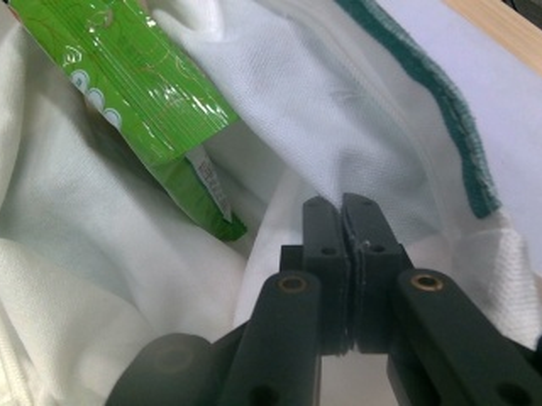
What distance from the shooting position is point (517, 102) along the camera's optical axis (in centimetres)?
26.7

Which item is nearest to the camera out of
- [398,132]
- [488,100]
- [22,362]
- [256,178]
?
[398,132]

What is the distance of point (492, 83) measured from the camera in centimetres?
27.3

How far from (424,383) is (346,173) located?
0.062m

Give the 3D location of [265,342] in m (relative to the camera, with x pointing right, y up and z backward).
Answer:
(-0.001, -0.021, -0.055)

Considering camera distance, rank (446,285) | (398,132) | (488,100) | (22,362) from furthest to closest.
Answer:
1. (488,100)
2. (22,362)
3. (398,132)
4. (446,285)

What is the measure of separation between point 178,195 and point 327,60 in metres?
0.095

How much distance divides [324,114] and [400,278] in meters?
0.056

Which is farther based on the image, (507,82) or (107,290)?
(507,82)

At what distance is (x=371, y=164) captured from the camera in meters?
0.108

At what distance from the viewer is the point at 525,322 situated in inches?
3.05

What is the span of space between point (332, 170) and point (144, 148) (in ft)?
0.214

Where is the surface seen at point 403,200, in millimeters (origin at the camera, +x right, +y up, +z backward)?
(42, 1, -112)

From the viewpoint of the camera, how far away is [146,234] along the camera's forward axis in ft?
0.577

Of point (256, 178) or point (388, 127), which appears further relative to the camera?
point (256, 178)

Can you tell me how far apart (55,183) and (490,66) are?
310 millimetres

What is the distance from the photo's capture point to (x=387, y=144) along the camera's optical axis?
10.6 cm

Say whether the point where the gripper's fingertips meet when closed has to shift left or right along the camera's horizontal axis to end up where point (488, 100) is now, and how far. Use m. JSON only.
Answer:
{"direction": "right", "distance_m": 0.149}

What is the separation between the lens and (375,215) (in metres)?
0.092

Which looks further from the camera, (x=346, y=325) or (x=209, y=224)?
(x=209, y=224)

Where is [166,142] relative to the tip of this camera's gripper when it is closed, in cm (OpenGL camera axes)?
(-5.4, 2.7, -1.7)

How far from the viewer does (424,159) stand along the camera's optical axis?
0.102 metres

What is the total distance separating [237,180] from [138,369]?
186 mm

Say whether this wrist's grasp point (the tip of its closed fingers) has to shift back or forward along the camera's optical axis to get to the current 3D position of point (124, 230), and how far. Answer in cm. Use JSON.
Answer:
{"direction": "forward", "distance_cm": 6.6}

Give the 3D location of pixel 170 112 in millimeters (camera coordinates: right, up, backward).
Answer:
(-34, 31, -130)

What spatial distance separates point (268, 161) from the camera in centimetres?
22.3

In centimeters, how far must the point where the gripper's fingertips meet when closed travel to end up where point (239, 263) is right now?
9.3
